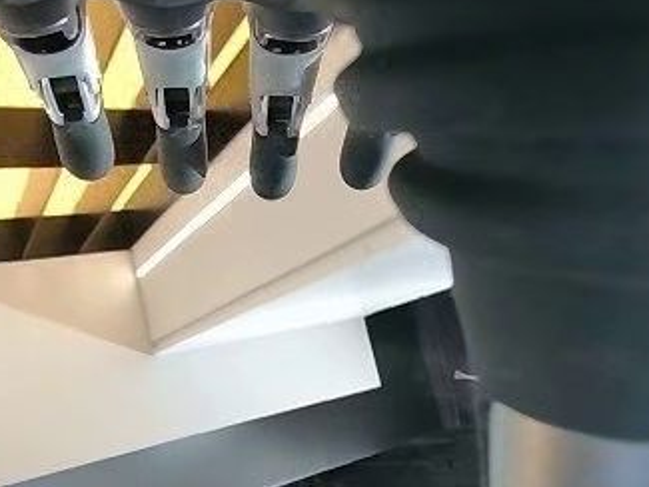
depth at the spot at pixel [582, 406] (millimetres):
76
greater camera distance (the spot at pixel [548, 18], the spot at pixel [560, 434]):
spot at pixel [560, 434]
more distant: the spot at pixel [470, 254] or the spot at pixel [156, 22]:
spot at pixel [156, 22]
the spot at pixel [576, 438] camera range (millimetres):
79
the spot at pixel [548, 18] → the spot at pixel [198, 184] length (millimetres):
154
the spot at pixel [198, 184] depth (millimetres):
201
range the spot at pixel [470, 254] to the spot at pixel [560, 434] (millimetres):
26
